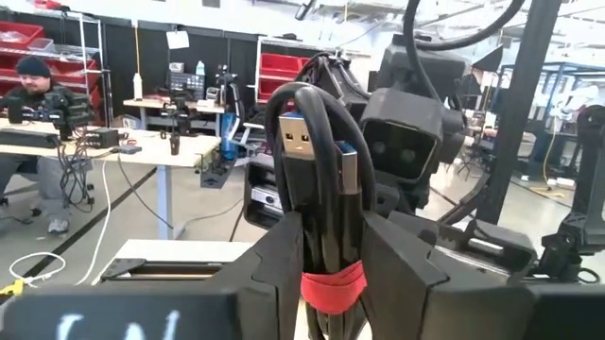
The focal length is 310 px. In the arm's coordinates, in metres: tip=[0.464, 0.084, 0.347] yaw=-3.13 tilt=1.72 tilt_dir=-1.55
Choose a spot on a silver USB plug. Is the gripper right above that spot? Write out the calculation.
Silver USB plug: at (295, 139)
Going straight down, the gripper lands at: (333, 226)
Offset right in the picture ≈ -0.015 m
Offset up in the picture ≈ -0.004 m
Picture right, in the arm's axes = (cos(yaw), sin(yaw)) = (cos(-3.13), sin(-3.13)) = (-1.000, -0.012)
Picture up, in the arm's axes = (-sin(yaw), cos(yaw)) = (0.012, -1.000)
Move = offset right × picture right + offset up × picture up = -0.015 × (-1.000, -0.012) + (-0.004) × (0.012, -1.000) = (0.015, 0.004) m
Target = tip + move = (0.464, 0.084) + (0.015, 0.004) = (0.479, 0.088) m
Length of the move = √(0.015² + 0.004²) = 0.016 m
Lined up (within 0.02 m)? 0.016 < 0.02, so yes
